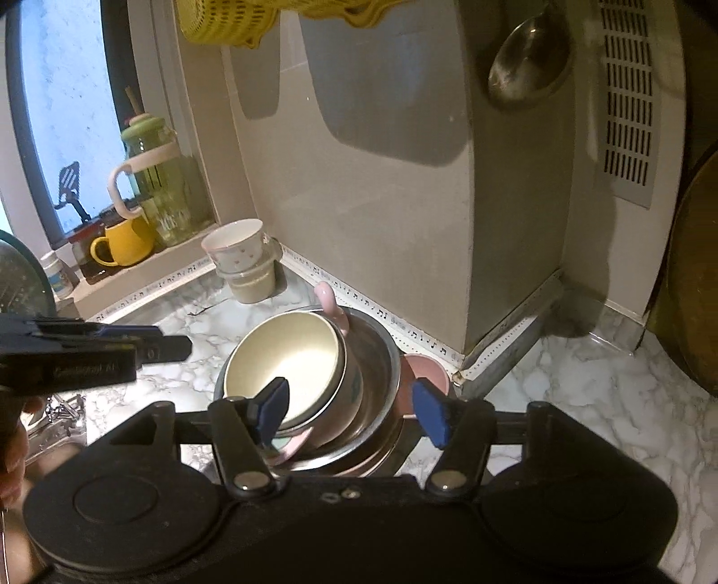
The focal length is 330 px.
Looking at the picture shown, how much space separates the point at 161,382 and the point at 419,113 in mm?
488

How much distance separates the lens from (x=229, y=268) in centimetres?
53.3

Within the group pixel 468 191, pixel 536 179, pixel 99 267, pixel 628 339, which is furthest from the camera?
pixel 99 267

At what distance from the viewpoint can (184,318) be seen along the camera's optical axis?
581 mm

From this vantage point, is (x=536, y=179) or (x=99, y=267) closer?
(x=536, y=179)

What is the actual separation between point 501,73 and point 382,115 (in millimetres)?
114

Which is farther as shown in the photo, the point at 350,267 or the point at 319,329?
the point at 350,267

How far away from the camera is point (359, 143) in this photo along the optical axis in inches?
11.56

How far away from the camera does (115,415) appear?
0.397 metres

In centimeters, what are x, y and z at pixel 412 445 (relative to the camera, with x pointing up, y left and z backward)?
(-14.6, -6.3, -32.5)

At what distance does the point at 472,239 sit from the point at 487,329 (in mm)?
125

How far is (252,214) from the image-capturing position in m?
0.631

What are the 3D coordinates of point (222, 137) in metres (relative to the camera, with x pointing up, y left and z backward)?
(0.307, 0.237, -0.524)

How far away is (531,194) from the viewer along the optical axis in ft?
0.917

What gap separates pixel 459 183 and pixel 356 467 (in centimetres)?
24.4

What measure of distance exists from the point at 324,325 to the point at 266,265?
304 millimetres

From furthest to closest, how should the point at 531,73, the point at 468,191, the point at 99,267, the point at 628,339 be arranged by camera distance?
the point at 99,267, the point at 628,339, the point at 468,191, the point at 531,73

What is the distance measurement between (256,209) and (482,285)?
49.1cm

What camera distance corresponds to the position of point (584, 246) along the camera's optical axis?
374mm

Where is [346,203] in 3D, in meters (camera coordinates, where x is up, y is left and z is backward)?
(0.114, 0.007, -0.364)

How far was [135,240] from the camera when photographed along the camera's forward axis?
19.96 inches

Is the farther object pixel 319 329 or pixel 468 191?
pixel 319 329

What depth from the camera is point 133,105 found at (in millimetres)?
421
